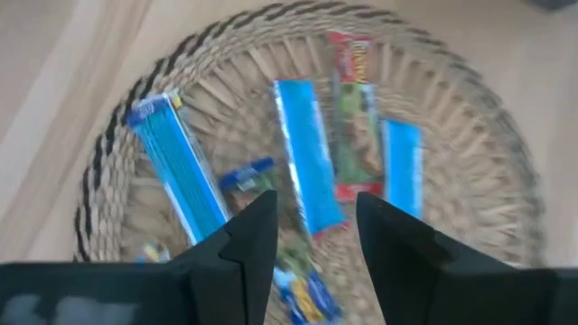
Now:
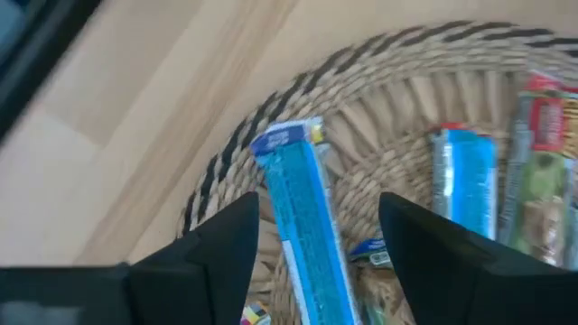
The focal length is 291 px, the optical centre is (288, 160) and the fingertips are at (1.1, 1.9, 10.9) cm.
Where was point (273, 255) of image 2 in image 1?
[164, 205]
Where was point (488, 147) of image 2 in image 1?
[308, 87]
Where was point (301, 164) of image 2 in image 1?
[165, 124]
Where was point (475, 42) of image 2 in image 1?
[291, 17]
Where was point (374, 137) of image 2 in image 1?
[230, 99]
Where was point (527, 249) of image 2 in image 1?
[351, 154]
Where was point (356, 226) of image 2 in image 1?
[226, 168]
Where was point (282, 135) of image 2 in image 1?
[148, 107]
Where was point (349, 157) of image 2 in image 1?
[213, 117]
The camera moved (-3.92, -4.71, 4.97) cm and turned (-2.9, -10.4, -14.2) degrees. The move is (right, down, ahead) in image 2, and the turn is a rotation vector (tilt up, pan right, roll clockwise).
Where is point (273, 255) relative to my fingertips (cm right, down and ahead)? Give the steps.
Match in image 1: (164, 205)
Lens distortion: small
Corrected for the turn = (164, 205) rotated by (2.9, 10.4, 14.2) degrees = (218, 164)
Parallax in y = 164 − 255 = -91 px
Pixels from centre = 164 − 160 = 4 px
Depth = (focal length × move down − pixels from centre × move ahead) ÷ parallax = (291 × (-4.71) − 4 × 4.97) ÷ (-91) = (-1370.61 − 19.88) ÷ (-91) = -1390.49 ÷ (-91) = 15.3 cm
Right of the camera = (x − centre x) × depth ÷ focal length = (273 − 288) × 15.3 ÷ 291 = -0.8 cm
Down from the camera = (y − centre y) × depth ÷ focal length = (255 − 160) × 15.3 ÷ 291 = 5.0 cm
From the fingertips = (right, down, depth) − fingertips = (-0.8, 5.0, 15.3) − (1.1, 1.9, 10.9) = (-1.9, 3.1, 4.4) cm
Would closing now pinch that exact spot? no
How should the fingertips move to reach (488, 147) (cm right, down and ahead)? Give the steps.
Match in image 1: (308, 87)
Lens distortion: small
Corrected for the turn = (308, 87) rotated by (2.9, 10.4, 14.2) degrees = (383, 83)
Parallax in x = 383 − 488 = -105 px
Pixels from centre = 383 − 288 = 95 px
Depth = (focal length × move right − pixels from centre × move ahead) ÷ parallax = (291 × (-3.92) − 95 × 4.97) ÷ (-105) = (-1140.72 − 472.15) ÷ (-105) = -1612.87 ÷ (-105) = 15.4 cm
Right of the camera = (x − centre x) × depth ÷ focal length = (488 − 288) × 15.4 ÷ 291 = 10.6 cm
Down from the camera = (y − centre y) × depth ÷ focal length = (147 − 160) × 15.4 ÷ 291 = -0.7 cm
From the fingertips = (right, down, depth) − fingertips = (10.6, -0.7, 15.4) − (1.1, 1.9, 10.9) = (9.5, -2.6, 4.5) cm
Would closing now pinch that exact spot? no
